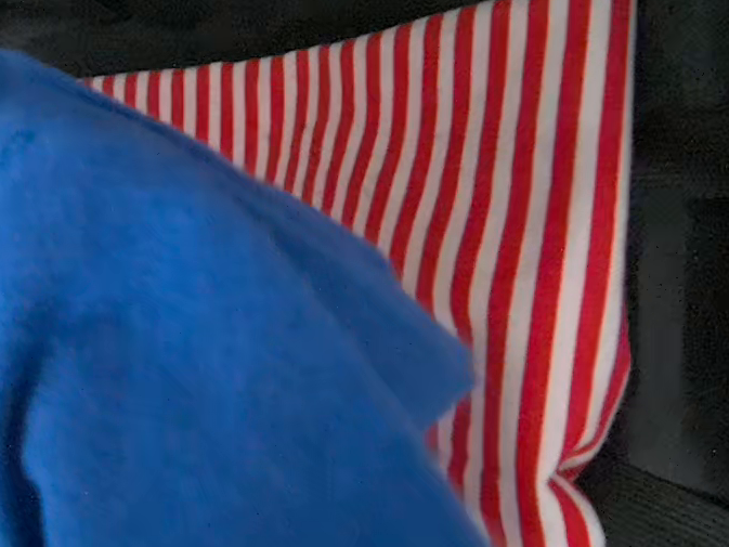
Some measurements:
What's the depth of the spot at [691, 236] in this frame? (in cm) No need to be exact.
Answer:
21
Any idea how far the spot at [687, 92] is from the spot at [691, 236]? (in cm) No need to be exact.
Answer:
3
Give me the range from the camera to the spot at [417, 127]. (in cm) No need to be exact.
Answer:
24
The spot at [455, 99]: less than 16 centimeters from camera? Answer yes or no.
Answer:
No
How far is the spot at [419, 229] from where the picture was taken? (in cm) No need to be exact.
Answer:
22
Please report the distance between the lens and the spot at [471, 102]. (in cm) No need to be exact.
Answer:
23
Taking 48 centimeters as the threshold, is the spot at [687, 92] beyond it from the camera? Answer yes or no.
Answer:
No
